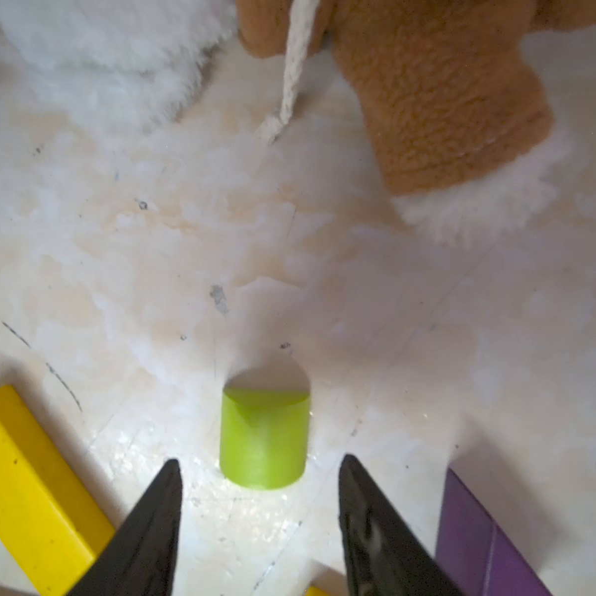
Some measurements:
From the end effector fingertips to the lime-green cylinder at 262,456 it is 0.025 meters.
